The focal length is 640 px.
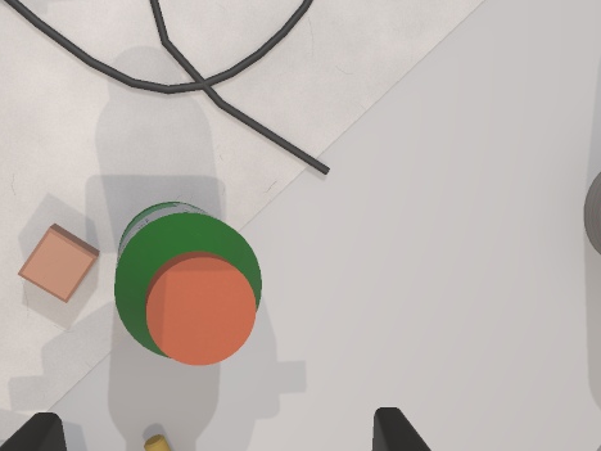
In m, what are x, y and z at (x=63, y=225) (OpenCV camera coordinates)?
(-0.102, 0.000, 0.269)

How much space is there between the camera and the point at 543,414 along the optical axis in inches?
13.53

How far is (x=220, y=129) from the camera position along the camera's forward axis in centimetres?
28.4

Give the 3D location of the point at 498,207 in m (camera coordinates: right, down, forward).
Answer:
(0.100, -0.009, 0.326)

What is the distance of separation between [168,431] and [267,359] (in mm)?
56

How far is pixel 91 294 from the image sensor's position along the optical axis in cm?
27.5

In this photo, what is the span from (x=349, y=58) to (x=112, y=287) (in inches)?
5.91

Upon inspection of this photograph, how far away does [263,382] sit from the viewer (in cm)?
30.1

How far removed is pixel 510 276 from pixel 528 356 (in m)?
0.044

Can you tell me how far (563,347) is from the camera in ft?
1.125

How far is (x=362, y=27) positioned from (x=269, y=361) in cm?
16.2

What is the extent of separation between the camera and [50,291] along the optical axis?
24.9 centimetres

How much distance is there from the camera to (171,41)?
275 mm

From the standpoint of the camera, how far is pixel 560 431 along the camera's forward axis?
34.7cm
